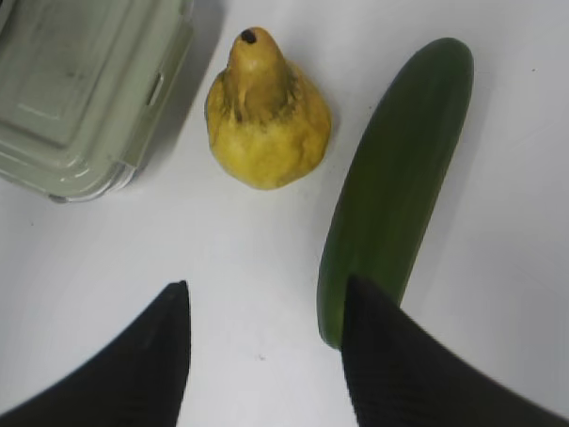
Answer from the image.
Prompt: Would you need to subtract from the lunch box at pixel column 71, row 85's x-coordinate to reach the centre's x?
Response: No.

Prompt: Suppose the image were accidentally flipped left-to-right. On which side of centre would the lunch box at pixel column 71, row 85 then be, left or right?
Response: Right.

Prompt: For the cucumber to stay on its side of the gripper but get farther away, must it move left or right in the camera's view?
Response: Right.

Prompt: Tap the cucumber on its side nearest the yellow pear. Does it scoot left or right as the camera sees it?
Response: Right.

